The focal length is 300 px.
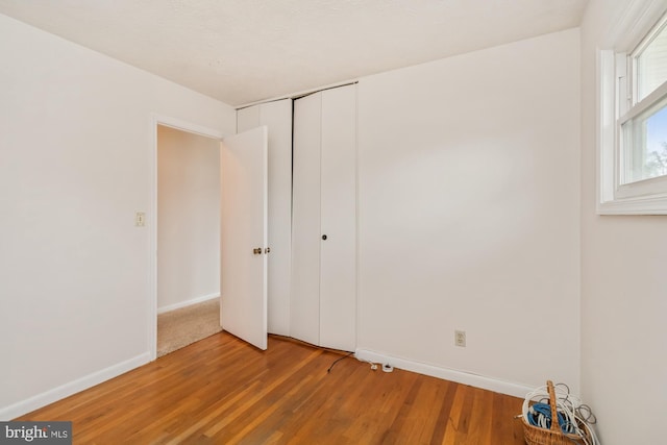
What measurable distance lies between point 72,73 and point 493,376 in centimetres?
360

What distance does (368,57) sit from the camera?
223cm

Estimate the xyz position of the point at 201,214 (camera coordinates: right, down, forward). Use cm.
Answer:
(-191, -12, 431)

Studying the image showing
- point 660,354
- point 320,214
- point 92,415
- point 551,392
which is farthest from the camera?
point 320,214

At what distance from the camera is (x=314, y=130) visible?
2799 millimetres

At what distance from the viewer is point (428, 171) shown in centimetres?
227

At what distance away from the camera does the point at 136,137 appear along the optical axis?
240cm

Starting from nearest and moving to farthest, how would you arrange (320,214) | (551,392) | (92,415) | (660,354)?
(660,354) → (551,392) → (92,415) → (320,214)

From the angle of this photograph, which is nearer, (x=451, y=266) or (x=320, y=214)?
(x=451, y=266)

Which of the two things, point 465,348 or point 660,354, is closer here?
point 660,354

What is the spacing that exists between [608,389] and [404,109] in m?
2.06

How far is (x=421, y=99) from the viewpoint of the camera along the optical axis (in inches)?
90.5

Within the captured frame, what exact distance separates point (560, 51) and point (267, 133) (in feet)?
7.42

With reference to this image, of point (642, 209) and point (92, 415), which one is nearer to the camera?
point (642, 209)

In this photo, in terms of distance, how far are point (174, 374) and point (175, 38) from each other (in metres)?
2.44

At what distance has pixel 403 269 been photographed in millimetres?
2373

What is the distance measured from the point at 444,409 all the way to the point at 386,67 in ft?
8.16

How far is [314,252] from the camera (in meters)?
2.81

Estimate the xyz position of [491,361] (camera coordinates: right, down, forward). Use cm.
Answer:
(111, 97, 209)

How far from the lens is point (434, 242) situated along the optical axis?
2.26 metres

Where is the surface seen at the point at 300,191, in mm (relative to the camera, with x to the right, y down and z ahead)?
(-320, -305, 2895)

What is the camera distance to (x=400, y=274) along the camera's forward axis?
238 cm

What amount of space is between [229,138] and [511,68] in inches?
99.6
